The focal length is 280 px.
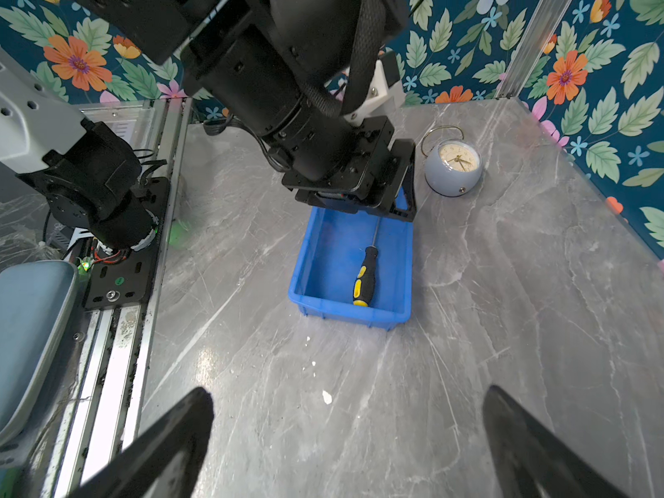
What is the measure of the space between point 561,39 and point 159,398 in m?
0.849

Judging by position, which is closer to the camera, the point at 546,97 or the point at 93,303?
the point at 93,303

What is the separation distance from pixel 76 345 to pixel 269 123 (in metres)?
0.333

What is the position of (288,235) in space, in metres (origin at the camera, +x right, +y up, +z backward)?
(-0.062, 0.019, -0.412)

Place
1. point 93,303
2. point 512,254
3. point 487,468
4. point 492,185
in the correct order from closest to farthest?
point 487,468, point 93,303, point 512,254, point 492,185

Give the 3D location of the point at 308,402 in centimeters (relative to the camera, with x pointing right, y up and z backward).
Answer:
(-2.4, -15.2, -30.4)

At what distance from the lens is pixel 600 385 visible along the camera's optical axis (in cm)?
31.1

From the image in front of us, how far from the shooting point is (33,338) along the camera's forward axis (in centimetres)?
29.4

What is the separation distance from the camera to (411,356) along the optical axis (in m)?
0.328

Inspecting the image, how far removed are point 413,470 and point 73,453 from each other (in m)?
0.325

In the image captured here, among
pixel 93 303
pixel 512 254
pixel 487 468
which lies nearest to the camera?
pixel 487 468

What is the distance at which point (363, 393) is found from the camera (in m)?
0.308

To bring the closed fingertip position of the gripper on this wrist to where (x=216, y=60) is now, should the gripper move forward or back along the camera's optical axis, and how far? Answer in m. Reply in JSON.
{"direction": "forward", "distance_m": 0.058}

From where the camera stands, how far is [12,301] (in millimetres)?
307

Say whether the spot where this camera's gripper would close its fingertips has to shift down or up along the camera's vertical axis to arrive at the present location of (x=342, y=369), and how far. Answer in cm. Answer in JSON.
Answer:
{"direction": "down", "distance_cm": 8.0}

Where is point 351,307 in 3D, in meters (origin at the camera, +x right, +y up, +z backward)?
(0.022, -0.057, -0.296)

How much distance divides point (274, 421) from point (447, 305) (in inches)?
9.40

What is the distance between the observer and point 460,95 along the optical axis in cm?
65.5

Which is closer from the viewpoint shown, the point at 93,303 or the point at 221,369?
the point at 221,369

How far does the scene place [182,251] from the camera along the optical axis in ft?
1.299

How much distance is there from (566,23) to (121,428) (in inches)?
35.27

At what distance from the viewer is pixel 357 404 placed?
11.93 inches

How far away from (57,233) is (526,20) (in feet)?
2.906

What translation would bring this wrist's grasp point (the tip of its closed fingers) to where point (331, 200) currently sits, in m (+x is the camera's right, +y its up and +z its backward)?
(-0.002, 0.086, -0.135)

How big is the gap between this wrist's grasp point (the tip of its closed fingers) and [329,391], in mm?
234

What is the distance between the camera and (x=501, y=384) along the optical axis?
0.312 metres

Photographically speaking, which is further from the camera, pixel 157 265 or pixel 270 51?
pixel 157 265
